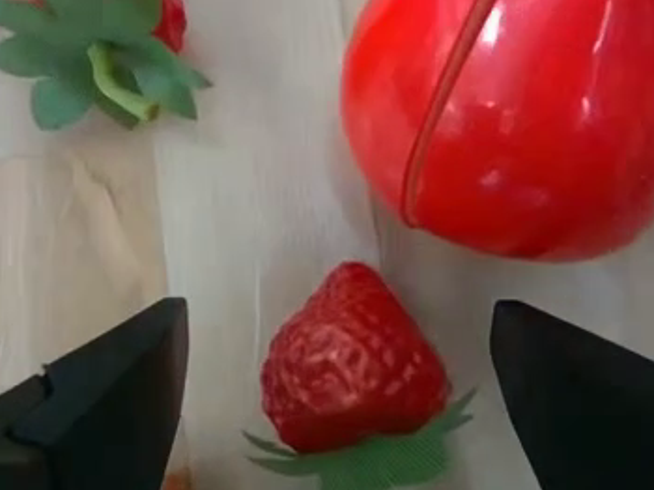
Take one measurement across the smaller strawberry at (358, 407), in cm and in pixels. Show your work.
Actual size ~ 3.7 cm
Edges: (278, 333), (435, 478)
Apparent size = sqrt((435 - 278)**2 + (478 - 333)**2) = 214 px
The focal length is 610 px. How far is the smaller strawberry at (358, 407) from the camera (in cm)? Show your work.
Distance = focal length * actual size / apparent size = 610 * 3.7 / 214 = 10.5 cm
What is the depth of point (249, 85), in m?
0.131
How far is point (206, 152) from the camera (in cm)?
12.9
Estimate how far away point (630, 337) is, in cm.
12.2
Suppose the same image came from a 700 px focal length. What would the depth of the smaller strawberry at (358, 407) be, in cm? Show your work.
Distance = focal length * actual size / apparent size = 700 * 3.7 / 214 = 12.1 cm
